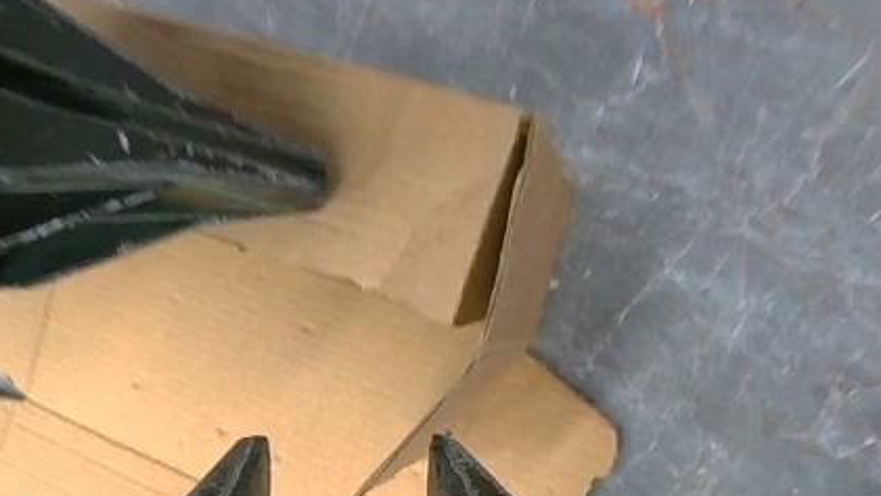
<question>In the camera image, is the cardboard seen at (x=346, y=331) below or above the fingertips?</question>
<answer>above</answer>
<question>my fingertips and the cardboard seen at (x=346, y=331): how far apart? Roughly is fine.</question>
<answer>135 millimeters</answer>
